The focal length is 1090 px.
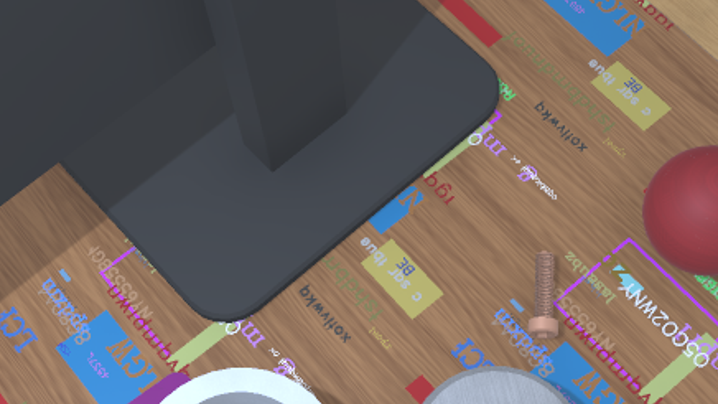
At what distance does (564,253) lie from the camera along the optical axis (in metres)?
0.587

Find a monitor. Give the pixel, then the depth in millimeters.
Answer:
(2, 51), 433 millimeters

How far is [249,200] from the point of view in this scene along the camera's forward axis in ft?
1.963

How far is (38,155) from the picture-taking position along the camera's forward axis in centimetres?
49.3

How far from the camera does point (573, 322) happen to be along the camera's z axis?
569 millimetres

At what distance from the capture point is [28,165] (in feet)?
1.616

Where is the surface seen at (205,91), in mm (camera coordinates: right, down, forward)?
(-88, -63, 631)

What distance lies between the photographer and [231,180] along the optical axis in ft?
1.983

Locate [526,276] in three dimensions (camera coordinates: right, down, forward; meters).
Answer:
(0.090, 0.040, 0.582)

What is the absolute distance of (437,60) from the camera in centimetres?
63.4

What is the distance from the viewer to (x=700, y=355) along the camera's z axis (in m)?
0.558
